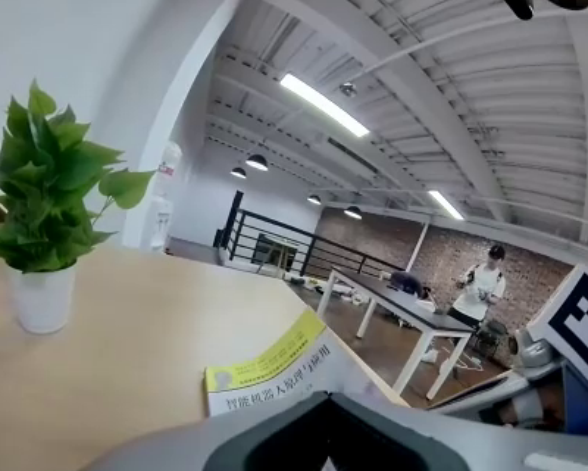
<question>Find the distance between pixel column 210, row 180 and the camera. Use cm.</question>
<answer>548.5 cm.</answer>
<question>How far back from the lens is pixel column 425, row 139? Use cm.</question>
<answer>About 300.7 cm.</answer>
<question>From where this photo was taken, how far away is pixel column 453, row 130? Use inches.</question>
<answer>It's 85.6 in away.</answer>
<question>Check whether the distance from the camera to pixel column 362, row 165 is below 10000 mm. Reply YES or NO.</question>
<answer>YES.</answer>
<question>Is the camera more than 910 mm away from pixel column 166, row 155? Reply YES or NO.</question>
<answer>YES.</answer>
